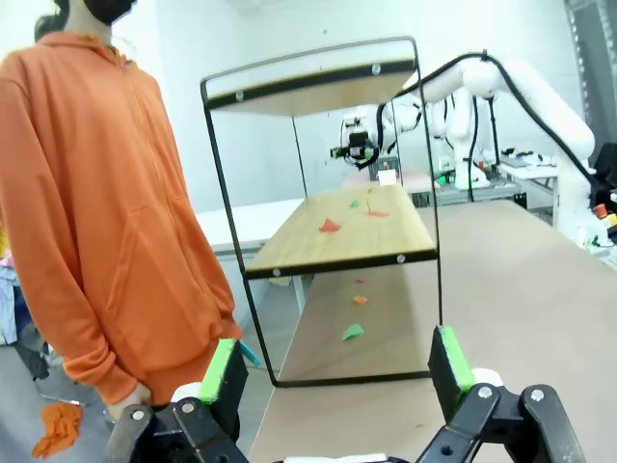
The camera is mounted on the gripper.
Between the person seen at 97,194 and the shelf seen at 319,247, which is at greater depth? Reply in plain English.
the person
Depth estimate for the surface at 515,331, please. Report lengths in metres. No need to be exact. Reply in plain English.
0.41 m or so.
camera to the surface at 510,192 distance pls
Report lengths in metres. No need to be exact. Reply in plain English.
Looks like 1.81 m.
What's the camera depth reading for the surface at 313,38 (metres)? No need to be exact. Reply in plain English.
Roughly 3.14 m from the viewpoint.
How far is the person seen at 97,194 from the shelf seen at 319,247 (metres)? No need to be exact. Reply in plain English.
About 0.35 m apart.
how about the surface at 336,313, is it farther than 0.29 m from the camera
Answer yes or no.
Yes.
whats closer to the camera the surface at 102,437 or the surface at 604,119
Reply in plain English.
The surface at 102,437 is in front.
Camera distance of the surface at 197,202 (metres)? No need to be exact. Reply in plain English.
The surface at 197,202 sits about 2.10 m away.
